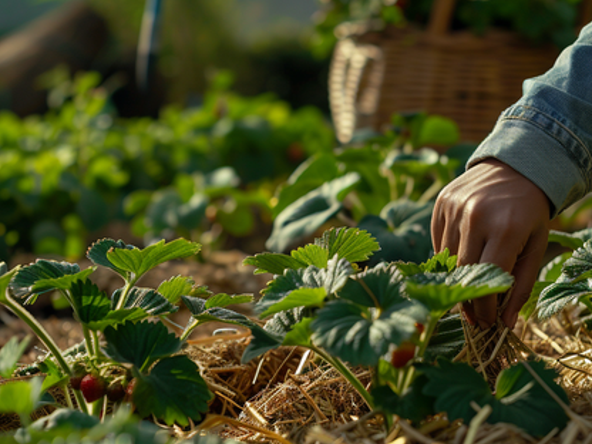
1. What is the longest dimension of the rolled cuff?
Around 10.9 cm, longest side.
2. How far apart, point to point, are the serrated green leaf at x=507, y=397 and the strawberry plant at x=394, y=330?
I get 13.1 cm.
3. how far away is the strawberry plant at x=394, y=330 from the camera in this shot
About 73.7 cm from the camera.
